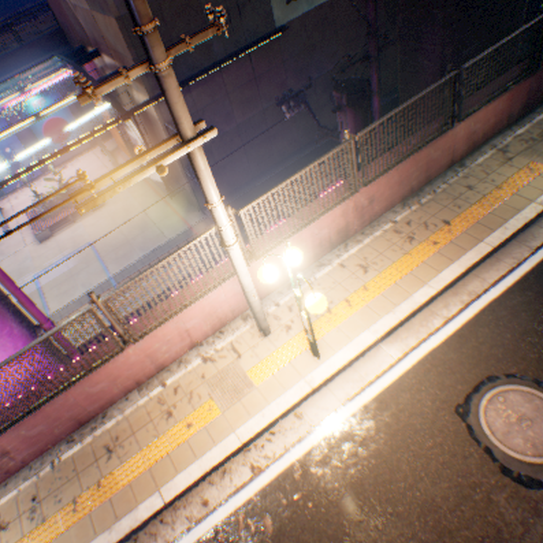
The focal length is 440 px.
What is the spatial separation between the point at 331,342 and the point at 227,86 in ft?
45.5

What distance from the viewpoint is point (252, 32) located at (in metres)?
17.1

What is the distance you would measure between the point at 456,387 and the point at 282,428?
265 centimetres

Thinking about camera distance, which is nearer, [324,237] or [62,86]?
[324,237]

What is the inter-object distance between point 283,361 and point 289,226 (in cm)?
232

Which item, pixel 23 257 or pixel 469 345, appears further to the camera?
pixel 23 257

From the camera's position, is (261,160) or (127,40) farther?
(261,160)

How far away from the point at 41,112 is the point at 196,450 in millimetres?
14273

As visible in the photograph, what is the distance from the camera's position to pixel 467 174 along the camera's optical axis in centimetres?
964

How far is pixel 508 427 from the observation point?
21.6ft

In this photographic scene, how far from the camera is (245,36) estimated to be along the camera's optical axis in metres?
17.1

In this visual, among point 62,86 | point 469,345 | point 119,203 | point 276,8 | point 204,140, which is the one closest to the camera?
point 204,140

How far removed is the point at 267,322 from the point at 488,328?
3.52 meters

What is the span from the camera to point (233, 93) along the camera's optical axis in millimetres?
18160

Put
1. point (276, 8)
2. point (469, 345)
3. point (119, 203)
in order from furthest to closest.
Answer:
point (119, 203)
point (276, 8)
point (469, 345)

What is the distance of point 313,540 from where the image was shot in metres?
6.10

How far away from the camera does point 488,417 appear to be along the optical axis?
6705 millimetres

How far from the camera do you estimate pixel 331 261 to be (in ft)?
28.9

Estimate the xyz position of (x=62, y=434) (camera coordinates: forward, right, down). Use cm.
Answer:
(729, -358, 275)

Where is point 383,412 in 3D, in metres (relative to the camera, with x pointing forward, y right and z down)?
(7.00, 1.61, 2.07)

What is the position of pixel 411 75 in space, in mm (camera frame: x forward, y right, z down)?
(11312, 3486, -5023)

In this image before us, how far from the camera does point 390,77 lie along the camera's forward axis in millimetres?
23237

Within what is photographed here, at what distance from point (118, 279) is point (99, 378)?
12.3 metres
